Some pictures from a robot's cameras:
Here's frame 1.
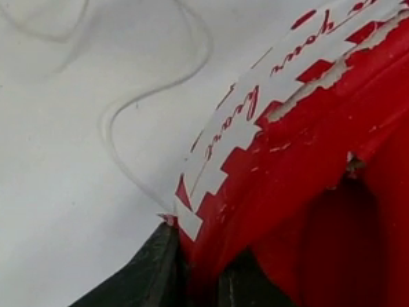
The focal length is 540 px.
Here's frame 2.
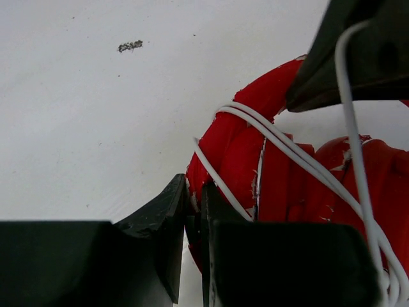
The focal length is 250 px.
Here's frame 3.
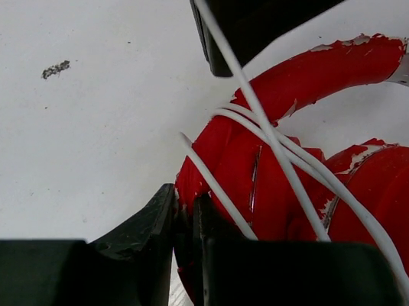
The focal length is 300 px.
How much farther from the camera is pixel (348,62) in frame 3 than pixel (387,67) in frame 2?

0.081 m

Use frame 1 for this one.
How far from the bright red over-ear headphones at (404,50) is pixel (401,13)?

0.009 m

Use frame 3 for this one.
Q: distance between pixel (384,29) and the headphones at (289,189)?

0.230 m

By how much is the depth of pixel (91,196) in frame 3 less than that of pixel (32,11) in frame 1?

0.157 m

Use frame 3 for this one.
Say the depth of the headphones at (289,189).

0.117 m

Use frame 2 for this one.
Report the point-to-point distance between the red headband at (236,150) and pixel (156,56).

0.200 m

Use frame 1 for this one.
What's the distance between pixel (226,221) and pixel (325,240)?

0.028 m

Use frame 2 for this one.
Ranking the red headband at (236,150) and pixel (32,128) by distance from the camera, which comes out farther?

Pixel (32,128)

